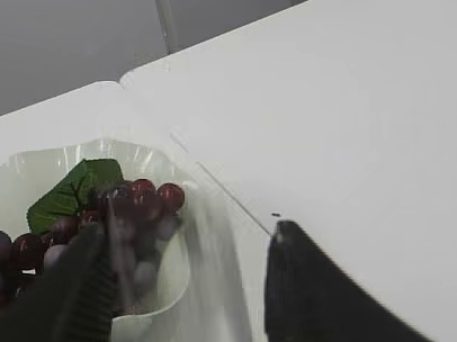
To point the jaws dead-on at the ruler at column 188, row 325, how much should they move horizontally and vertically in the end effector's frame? 0.004 metres right, 0.170 metres down.
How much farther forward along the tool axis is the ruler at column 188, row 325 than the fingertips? 0.147 metres forward.
